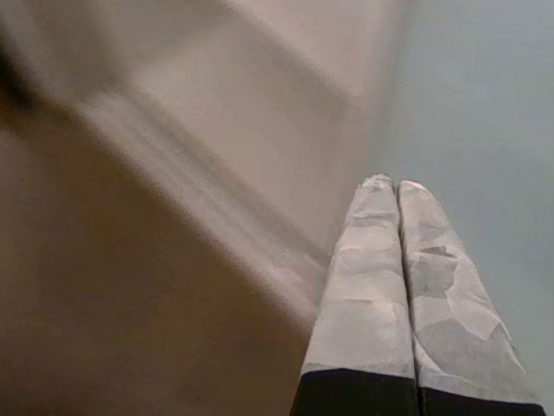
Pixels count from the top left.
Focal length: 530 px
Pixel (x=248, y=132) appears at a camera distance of 1119 mm.
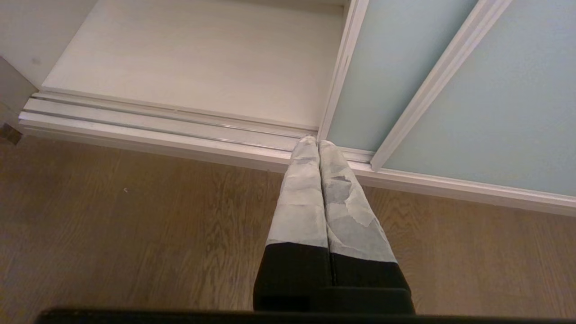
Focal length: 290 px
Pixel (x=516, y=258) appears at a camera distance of 740 mm.
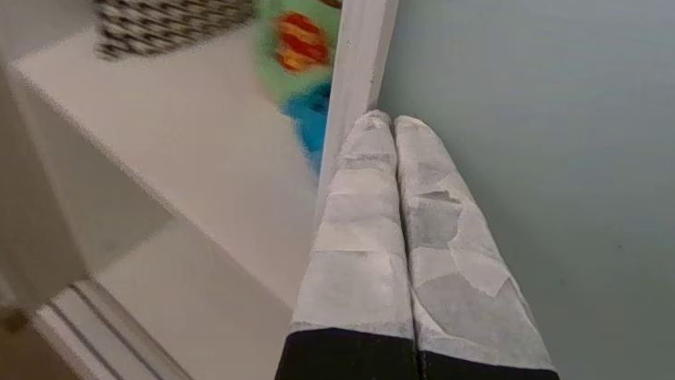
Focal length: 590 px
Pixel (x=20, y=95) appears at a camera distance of 684 mm.
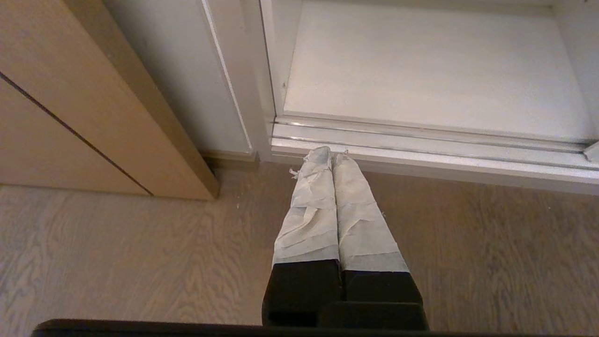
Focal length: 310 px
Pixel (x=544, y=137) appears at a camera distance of 758 mm.
